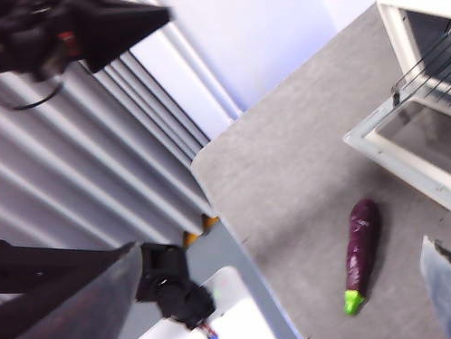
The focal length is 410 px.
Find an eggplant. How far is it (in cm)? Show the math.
Position in the image: (365, 217)
Edge pixels: (358, 310), (367, 199)
Size in the image = √((367 − 358)² + (310 − 199)²) = 111 px
Physical size ≈ 15.6 cm
Depth = focal length × physical size ÷ size in the image = 410 × 15.6 ÷ 111 = 57.6 cm
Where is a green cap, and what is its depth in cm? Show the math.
Position in the image: (353, 298)
Edge pixels: (354, 290), (354, 314)
Size in the image = 314 − 290 = 24 px
Physical size ≈ 3.1 cm
Depth = focal length × physical size ÷ size in the image = 410 × 3.1 ÷ 24 = 53.0 cm
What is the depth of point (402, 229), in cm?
58.4
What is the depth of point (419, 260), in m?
0.543
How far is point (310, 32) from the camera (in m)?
1.608
